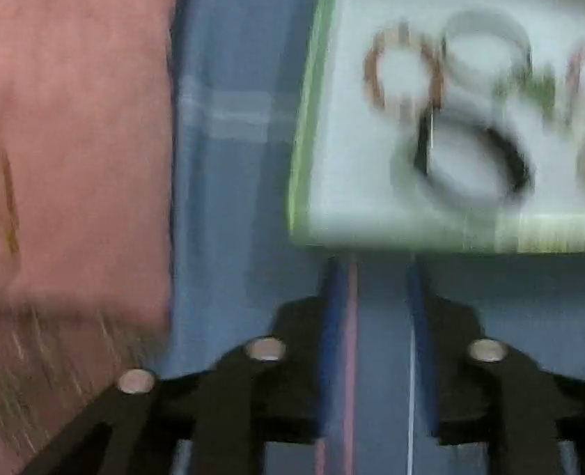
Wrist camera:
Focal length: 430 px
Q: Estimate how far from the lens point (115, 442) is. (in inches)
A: 2.5 in
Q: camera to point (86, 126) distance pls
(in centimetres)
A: 18.4 cm
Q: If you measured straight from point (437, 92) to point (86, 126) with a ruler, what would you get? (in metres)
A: 0.196 m
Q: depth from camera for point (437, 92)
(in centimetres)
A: 23.3 cm
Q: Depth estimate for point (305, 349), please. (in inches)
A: 3.5 in
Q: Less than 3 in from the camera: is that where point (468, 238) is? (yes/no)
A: No
